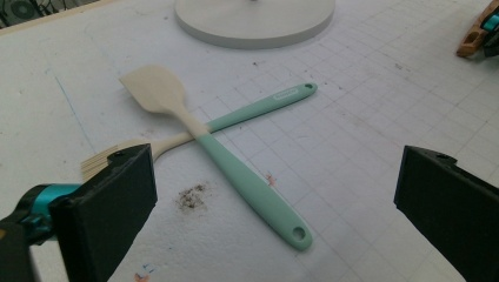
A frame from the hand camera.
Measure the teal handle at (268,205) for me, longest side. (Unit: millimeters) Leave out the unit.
107
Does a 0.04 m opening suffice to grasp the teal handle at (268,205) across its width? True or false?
True
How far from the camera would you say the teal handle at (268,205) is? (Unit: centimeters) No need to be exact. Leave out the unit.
16
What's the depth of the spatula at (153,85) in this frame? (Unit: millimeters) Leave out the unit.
221
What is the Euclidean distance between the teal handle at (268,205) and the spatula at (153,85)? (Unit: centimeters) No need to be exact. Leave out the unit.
14
